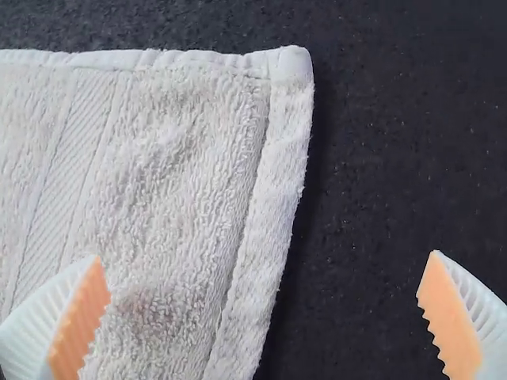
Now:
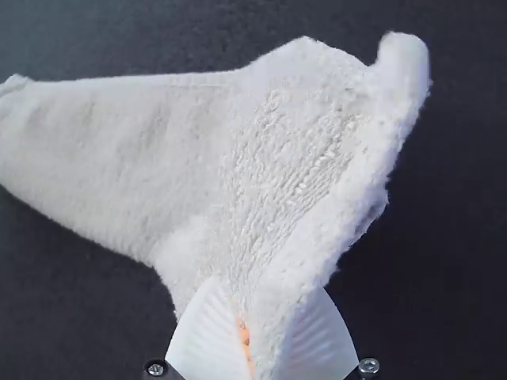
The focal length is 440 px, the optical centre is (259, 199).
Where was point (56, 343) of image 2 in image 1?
out of view
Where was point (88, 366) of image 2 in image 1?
out of view
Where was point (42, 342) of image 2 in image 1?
out of view
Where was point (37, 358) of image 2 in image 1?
out of view
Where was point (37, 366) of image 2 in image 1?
out of view
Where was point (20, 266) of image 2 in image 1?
out of view
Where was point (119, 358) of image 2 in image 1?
out of view
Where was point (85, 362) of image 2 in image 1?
out of view
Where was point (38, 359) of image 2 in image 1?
out of view
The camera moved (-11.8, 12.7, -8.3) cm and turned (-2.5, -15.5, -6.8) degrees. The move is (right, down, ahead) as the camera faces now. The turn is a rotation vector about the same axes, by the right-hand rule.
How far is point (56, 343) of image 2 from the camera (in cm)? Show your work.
Same point in image 1: out of view, so can't triangulate
Depth ≈ 26.3 cm
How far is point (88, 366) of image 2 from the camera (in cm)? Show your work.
Same point in image 1: out of view, so can't triangulate
Depth ≈ 24.8 cm
